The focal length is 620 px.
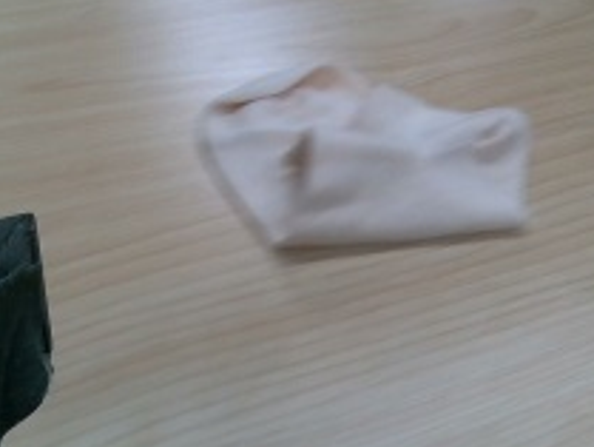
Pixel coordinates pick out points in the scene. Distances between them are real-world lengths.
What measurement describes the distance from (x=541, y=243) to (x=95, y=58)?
207 mm

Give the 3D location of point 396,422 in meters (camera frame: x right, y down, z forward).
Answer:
(0.027, 0.055, 0.171)

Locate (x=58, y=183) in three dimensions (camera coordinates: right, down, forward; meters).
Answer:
(-0.089, -0.015, 0.227)

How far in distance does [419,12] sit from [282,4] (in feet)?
0.23

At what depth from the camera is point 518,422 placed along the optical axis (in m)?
0.17

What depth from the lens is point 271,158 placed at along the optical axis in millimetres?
237

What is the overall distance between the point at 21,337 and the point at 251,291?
0.396ft

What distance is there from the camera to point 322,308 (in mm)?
195

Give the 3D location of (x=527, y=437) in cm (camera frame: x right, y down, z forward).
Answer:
(6.3, 5.9, 17.0)

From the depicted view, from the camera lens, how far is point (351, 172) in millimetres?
206

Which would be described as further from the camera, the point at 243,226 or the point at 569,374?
the point at 243,226

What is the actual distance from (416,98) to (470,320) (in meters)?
0.12

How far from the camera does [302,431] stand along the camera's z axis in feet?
0.55

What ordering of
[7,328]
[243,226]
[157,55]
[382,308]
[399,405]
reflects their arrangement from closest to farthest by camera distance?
[7,328] < [399,405] < [382,308] < [243,226] < [157,55]

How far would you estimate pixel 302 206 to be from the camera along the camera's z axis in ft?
0.66

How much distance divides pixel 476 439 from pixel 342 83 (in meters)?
0.15

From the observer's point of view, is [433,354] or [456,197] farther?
[456,197]

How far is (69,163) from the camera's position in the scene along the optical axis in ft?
0.77

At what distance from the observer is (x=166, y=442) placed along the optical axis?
0.536ft

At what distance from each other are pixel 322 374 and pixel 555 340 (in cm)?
7.4

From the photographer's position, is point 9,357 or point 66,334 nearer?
point 9,357

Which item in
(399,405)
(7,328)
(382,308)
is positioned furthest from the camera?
(382,308)

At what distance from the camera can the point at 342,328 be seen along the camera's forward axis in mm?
191
